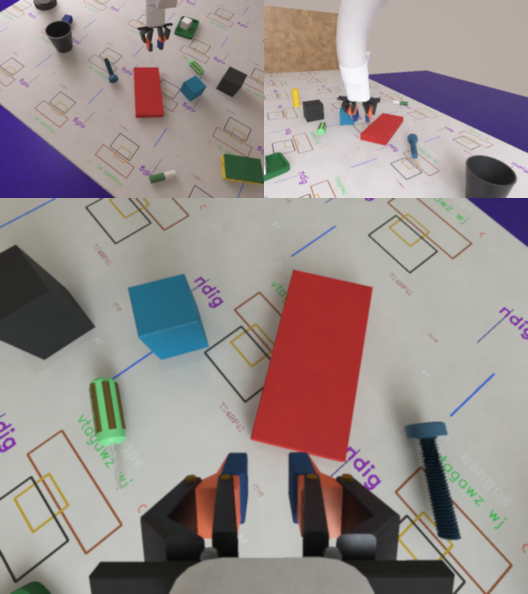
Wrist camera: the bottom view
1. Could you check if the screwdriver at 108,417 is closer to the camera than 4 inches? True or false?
False
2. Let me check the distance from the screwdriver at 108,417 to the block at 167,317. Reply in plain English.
3.8 inches
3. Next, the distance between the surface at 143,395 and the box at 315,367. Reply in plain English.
6.3 inches or so.
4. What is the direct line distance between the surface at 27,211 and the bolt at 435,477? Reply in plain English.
Roughly 19.6 inches in a straight line.
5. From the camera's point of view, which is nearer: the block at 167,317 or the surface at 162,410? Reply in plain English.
The block at 167,317 is closest.
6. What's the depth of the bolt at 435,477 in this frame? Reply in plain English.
Looks like 7.9 inches.
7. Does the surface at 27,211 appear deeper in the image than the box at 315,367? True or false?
True
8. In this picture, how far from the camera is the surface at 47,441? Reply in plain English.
8.7 inches or so.
